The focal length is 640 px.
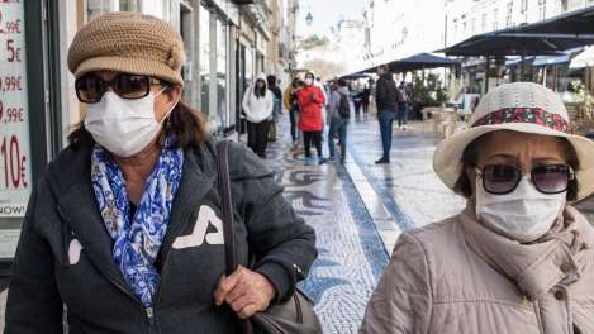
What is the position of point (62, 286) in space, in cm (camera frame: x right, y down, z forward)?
(-58, 30, 158)

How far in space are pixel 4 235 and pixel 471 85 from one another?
39.0m

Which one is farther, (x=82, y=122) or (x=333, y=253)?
(x=333, y=253)

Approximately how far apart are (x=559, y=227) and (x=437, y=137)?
18.4m

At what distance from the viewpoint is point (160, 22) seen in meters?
1.71

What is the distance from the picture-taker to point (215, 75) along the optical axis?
14.5 m

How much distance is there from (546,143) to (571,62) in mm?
26448

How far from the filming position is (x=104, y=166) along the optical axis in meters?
1.71

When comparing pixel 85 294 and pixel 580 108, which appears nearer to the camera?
pixel 85 294

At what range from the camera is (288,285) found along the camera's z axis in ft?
5.51

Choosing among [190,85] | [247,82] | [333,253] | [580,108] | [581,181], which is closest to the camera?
[581,181]

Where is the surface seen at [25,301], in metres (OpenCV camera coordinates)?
(-0.70, 0.35, 1.64)

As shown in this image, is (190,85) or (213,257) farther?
(190,85)

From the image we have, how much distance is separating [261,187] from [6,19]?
3864 mm

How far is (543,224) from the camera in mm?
1673

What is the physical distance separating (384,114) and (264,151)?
2.47 meters

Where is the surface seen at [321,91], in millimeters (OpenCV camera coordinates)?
(471, -1474, 12594)

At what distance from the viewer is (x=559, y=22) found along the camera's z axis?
10613mm

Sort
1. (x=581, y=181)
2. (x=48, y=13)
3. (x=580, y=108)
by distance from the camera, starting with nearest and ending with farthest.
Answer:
(x=581, y=181)
(x=48, y=13)
(x=580, y=108)

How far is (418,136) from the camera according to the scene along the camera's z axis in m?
20.4

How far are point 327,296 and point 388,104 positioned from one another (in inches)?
323

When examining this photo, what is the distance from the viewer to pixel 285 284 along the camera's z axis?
167 centimetres

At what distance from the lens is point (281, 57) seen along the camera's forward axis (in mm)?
46255
